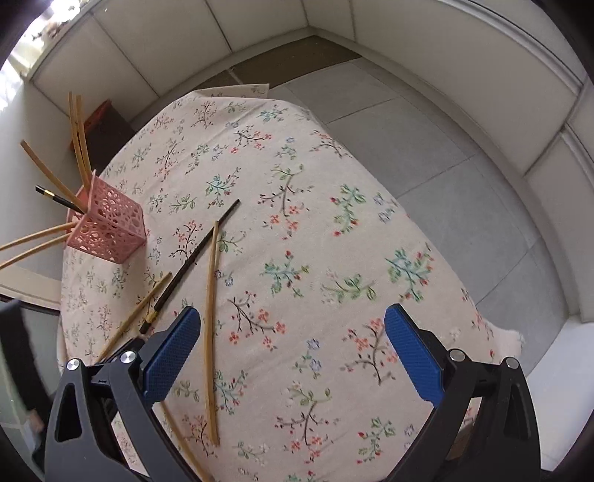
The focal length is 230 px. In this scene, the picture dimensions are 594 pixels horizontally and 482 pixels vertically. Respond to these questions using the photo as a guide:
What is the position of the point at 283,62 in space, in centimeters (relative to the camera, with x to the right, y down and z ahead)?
(-3.9, -79.1, 75.9)

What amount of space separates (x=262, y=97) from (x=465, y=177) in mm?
527

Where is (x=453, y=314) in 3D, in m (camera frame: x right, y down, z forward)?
(0.138, 0.060, 0.155)

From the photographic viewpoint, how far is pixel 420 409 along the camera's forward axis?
13.6 centimetres

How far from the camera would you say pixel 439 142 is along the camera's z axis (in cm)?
48.6

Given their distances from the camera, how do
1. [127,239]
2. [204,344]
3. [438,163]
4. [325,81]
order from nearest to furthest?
1. [204,344]
2. [127,239]
3. [438,163]
4. [325,81]

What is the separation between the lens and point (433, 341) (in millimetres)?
74

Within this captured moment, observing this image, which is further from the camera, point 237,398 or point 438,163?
point 438,163

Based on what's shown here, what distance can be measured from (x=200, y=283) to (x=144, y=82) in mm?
1064

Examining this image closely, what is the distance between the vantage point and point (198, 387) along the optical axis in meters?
0.186

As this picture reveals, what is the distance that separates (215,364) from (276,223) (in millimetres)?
151

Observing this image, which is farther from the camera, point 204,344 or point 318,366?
point 204,344

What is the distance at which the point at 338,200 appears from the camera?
0.213 m

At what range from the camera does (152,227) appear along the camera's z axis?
26.7cm

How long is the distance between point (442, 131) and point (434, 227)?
319 mm

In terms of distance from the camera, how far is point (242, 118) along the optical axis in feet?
0.942

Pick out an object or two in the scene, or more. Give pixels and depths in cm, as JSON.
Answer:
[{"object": "round table", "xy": [371, 260], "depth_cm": 18.9}, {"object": "long wooden chopstick", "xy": [209, 326], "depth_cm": 20.2}]

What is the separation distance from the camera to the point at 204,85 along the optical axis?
0.843m
